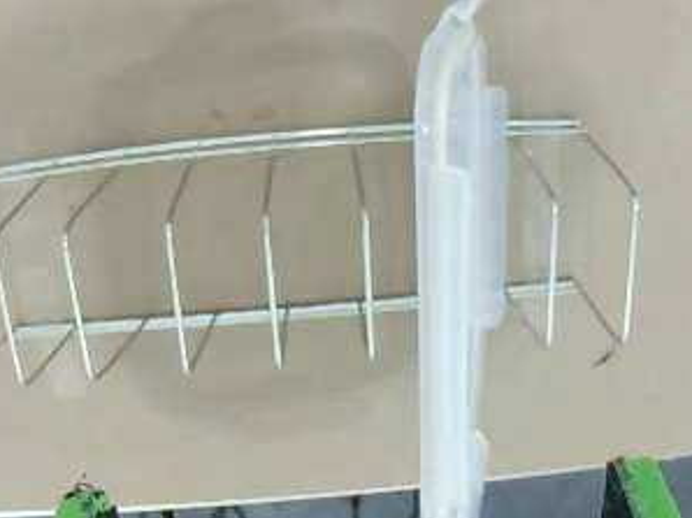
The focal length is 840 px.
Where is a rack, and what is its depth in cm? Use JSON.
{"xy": [193, 324], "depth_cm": 43.1}
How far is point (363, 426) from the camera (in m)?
0.463
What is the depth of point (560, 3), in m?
0.381
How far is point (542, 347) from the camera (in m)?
0.451
